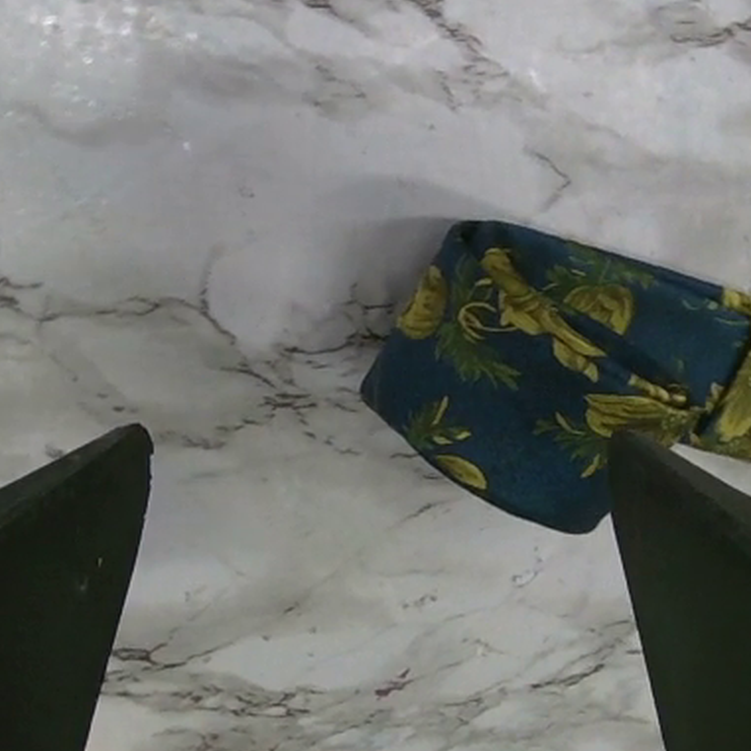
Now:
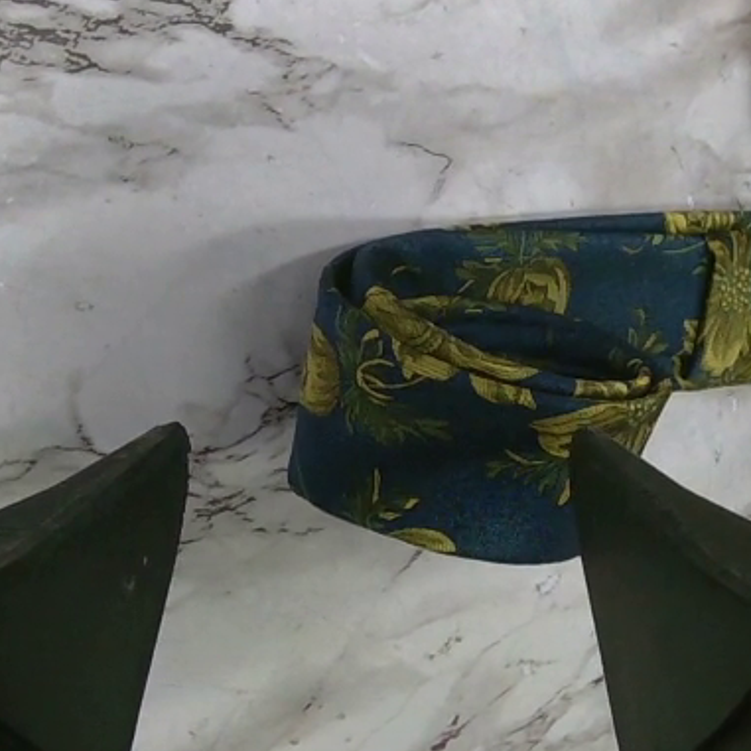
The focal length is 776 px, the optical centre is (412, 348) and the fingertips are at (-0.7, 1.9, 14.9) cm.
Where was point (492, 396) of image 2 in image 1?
[565, 360]
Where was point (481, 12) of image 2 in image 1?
[632, 73]
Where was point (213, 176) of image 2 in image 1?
[384, 126]
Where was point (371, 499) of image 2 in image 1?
[431, 422]
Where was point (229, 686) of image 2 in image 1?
[232, 565]
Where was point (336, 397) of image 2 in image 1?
[434, 326]
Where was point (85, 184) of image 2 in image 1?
[286, 96]
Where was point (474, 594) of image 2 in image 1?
[460, 562]
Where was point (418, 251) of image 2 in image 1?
[525, 241]
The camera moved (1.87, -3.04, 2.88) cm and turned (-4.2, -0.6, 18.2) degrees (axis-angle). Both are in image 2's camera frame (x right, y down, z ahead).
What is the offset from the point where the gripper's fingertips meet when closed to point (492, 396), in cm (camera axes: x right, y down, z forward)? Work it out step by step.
Same point in image 1: (565, 360)
Lens distortion: small
Corrected for the turn = (565, 360) rotated by (4.2, 0.6, -18.2) degrees = (561, 254)
Disparity in y = 254 − 396 = -142 px
Pixels from centre = 254 − 348 = -94 px
Depth = (focal length × move down − pixels from centre × move ahead) ÷ disparity = (776 × (-3.04) − (-94) × 2.88) ÷ (-142) = (-2359.04 − (-270.72)) ÷ (-142) = -2088.32 ÷ (-142) = 14.7 cm
Right of the camera = (x − centre x) × depth ÷ focal length = (492 − 412) × 14.7 ÷ 776 = 1.5 cm
Down from the camera = (y − centre y) × depth ÷ focal length = (396 − 348) × 14.7 ÷ 776 = 0.9 cm
Offset = (right, down, depth) − fingertips = (1.5, 0.9, 14.7) − (-0.7, 1.9, 14.9) = (2.2, -1.0, -0.2) cm
Would the fingertips close on that exact spot? maybe
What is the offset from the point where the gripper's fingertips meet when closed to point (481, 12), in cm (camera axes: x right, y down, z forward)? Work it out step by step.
Same point in image 1: (632, 73)
Lens distortion: small
Corrected for the turn = (632, 73) rotated by (4.2, 0.6, -18.2) degrees = (538, -52)
Disparity in y = -52 − 12 = -64 px
Pixels from centre = -52 − 348 = -400 px
Depth = (focal length × move down − pixels from centre × move ahead) ÷ disparity = (776 × (-3.04) − (-400) × 2.88) ÷ (-64) = (-2359.04 − (-1152)) ÷ (-64) = -1207.04 ÷ (-64) = 18.9 cm
Right of the camera = (x − centre x) × depth ÷ focal length = (481 − 412) × 18.9 ÷ 776 = 1.7 cm
Down from the camera = (y − centre y) × depth ÷ focal length = (12 − 348) × 18.9 ÷ 776 = -8.2 cm
Offset = (right, down, depth) − fingertips = (1.7, -8.2, 18.9) − (-0.7, 1.9, 14.9) = (2.4, -10.1, 4.0) cm
Would the fingertips close on that exact spot? no
